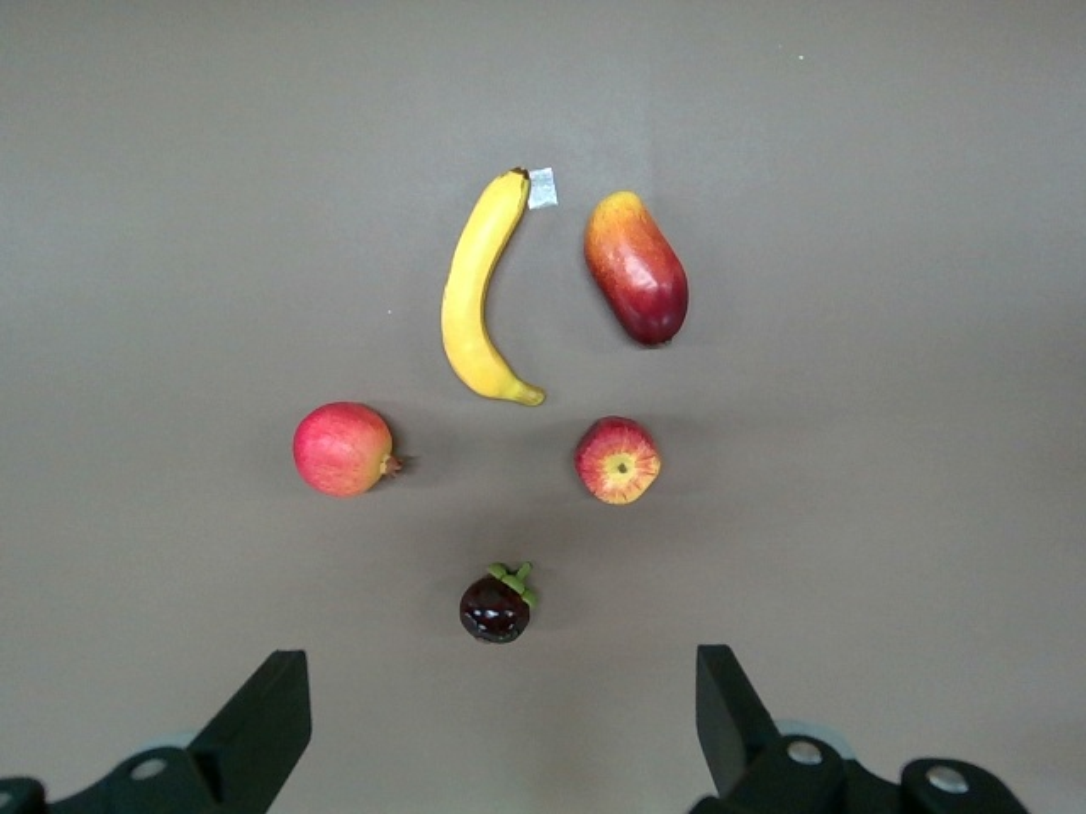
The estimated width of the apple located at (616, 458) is 7 cm.
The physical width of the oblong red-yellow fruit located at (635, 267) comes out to 6 cm.
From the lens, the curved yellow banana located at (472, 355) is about 53 cm away.
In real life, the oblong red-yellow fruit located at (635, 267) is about 12 cm long.
